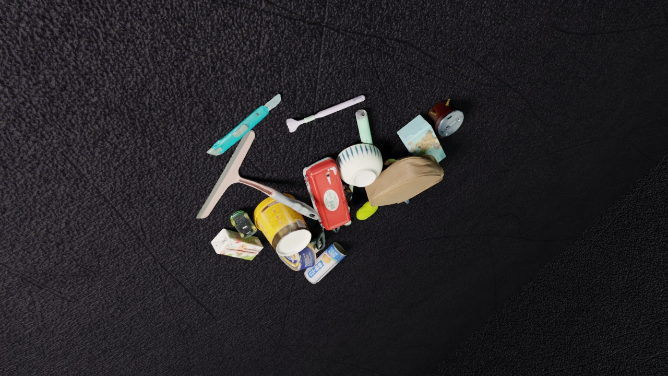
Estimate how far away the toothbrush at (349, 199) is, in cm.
130.6
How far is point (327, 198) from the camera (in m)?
1.156
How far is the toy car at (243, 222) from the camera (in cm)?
113.9
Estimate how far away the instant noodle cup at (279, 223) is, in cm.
115.9
